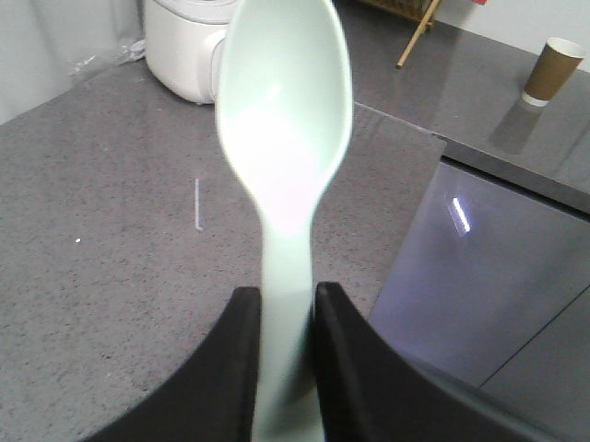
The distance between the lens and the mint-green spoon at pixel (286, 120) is 0.159 m.
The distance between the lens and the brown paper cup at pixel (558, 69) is 0.958 m.
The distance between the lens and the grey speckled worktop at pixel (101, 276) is 0.550 m.
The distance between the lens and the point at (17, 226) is 0.588 m.
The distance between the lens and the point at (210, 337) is 0.090 m.
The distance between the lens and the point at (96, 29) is 0.832 m.
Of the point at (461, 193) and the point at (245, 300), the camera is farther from the point at (461, 193).
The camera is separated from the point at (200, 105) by 0.838 m.
